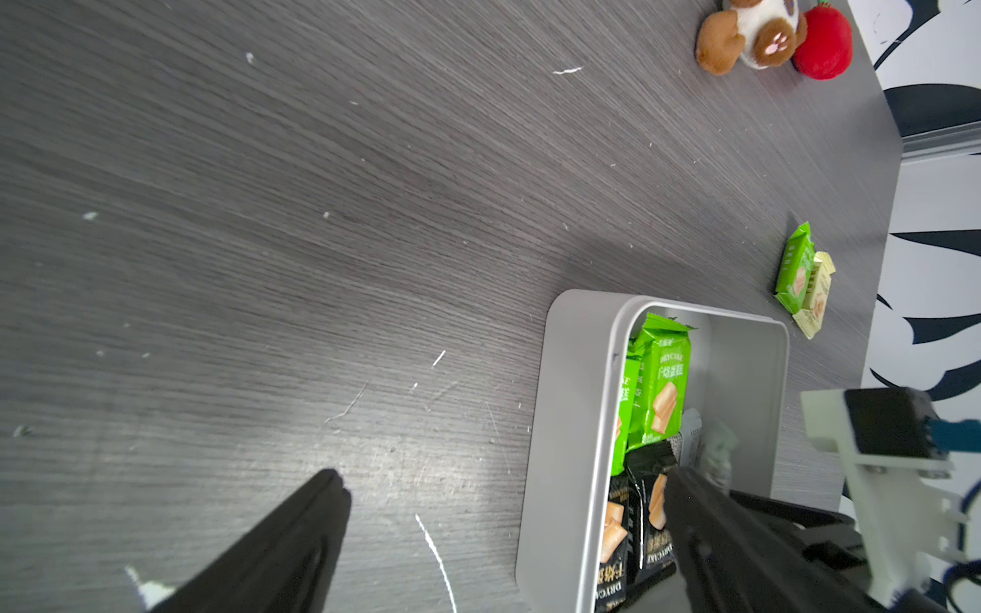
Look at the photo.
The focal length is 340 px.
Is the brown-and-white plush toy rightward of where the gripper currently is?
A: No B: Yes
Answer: B: Yes
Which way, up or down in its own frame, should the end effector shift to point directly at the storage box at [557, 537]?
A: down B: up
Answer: A: down
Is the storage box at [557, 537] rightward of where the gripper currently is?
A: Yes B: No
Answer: A: Yes
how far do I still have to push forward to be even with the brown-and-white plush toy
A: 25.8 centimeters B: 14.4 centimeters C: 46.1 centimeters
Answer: A: 25.8 centimeters
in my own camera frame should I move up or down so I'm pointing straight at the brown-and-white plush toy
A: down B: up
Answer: B: up
